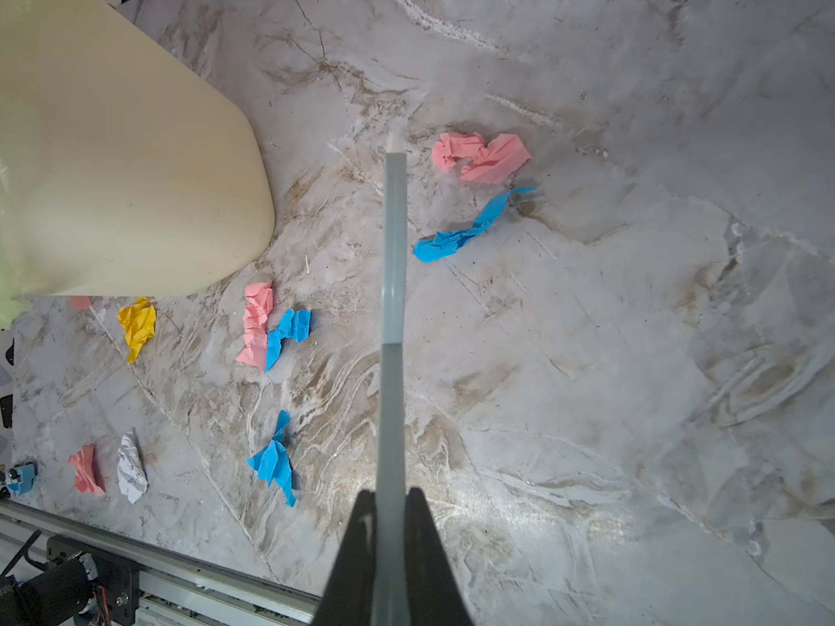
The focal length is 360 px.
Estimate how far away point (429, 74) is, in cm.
32.7
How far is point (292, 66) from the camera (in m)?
0.393
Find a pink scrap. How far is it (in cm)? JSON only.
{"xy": [86, 485], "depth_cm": 49.8}
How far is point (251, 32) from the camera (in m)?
0.420
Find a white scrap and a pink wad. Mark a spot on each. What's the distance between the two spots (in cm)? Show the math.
White scrap: pixel (133, 480), depth ≈ 45.8 cm
Pink wad: pixel (257, 291), depth ≈ 37.5 cm
Difference in the image plane ≈ 29.3 cm
Depth difference = 45.8 - 37.5 = 8.3 cm
Distance = sqrt(difference in the image plane^2 + depth difference^2) = sqrt(29.3^2 + 8.3^2) = 30.5 cm
